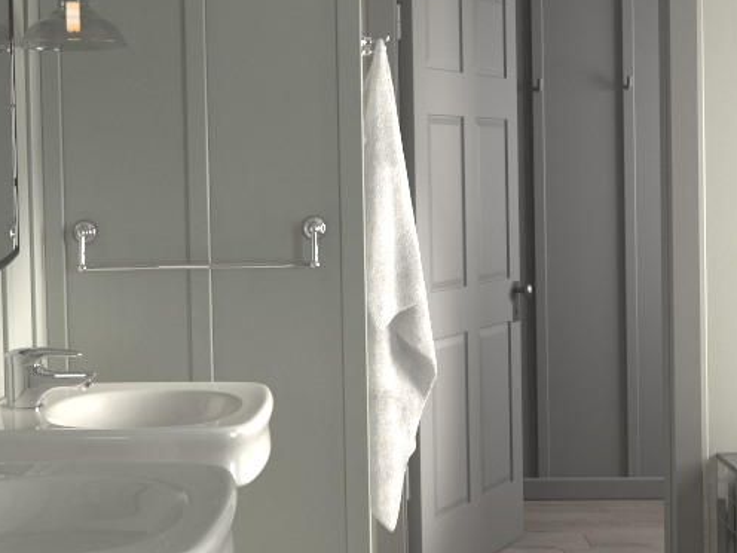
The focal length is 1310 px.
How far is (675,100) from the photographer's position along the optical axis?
13.4ft

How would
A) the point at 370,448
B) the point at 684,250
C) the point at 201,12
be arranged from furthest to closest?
the point at 684,250
the point at 370,448
the point at 201,12

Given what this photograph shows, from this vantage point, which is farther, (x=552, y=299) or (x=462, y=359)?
(x=552, y=299)

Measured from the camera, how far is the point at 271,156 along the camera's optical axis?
121 inches

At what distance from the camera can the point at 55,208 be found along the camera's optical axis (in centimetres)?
307

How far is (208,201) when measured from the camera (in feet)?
10.1

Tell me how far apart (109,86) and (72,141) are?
0.16m

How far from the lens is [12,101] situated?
2.72 metres

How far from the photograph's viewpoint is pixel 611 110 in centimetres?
540

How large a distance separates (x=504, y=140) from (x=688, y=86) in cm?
85

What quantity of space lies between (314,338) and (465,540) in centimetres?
165

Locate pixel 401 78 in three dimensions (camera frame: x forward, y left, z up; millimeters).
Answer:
(4136, -105, 626)

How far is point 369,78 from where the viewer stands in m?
3.24

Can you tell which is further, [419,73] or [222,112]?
[419,73]

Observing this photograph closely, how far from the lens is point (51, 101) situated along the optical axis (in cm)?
305

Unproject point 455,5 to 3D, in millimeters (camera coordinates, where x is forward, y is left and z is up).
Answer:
(4371, -290, 905)

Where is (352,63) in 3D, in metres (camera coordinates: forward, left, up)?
(3.06, 0.04, 0.50)

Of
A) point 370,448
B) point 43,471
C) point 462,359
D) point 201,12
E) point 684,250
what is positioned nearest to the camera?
point 43,471

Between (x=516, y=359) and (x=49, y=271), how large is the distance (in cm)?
222

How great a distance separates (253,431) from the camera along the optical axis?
2374 mm

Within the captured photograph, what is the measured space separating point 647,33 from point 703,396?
1.83 meters

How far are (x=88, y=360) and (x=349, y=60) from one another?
94cm

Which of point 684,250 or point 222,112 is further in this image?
point 684,250
